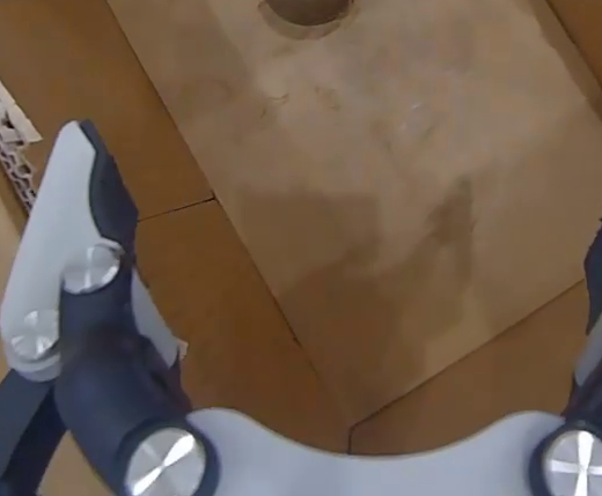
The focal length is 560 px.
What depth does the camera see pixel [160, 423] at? Around 71mm.
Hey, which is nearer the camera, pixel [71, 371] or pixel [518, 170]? Pixel [71, 371].
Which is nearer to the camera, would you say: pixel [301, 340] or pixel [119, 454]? Pixel [119, 454].
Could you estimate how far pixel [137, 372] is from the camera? Around 84mm.
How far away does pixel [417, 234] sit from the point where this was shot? Around 303mm.
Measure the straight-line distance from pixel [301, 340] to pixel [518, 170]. Around 148mm.
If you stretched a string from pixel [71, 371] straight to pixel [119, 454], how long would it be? Around 18mm.
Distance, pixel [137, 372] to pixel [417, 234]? Around 235mm.
